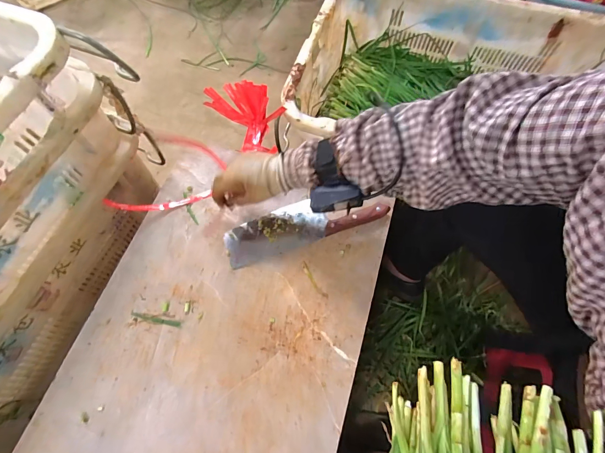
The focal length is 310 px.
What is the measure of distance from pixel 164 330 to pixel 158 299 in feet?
0.161

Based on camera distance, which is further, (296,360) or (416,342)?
(416,342)

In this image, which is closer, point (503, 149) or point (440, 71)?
point (503, 149)

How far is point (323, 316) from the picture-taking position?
493mm

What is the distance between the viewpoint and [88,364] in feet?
1.551

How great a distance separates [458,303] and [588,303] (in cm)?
55.7

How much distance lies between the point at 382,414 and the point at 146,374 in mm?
510

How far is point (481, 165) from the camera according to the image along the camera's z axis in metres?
0.307

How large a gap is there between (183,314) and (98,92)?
0.360 metres

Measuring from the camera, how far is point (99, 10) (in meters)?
1.210

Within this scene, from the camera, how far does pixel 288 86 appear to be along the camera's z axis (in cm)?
60.2

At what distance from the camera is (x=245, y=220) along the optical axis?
55.9cm

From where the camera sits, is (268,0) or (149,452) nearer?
(149,452)

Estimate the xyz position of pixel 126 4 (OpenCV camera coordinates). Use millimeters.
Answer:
(-677, -855, 1208)

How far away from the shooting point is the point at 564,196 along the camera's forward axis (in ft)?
0.892

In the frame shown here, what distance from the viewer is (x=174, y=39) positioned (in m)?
1.166

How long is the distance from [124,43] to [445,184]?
1.298 metres

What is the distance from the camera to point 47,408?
456 millimetres

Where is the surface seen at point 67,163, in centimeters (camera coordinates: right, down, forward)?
(-35.8, -9.6, 47.9)

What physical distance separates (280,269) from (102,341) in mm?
294

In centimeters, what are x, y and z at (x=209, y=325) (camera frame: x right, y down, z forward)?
(-14.4, 15.5, 48.9)

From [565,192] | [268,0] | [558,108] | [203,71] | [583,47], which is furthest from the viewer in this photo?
[268,0]

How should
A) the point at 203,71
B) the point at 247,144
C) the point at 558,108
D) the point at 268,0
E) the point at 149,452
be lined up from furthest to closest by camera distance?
the point at 268,0, the point at 203,71, the point at 247,144, the point at 149,452, the point at 558,108
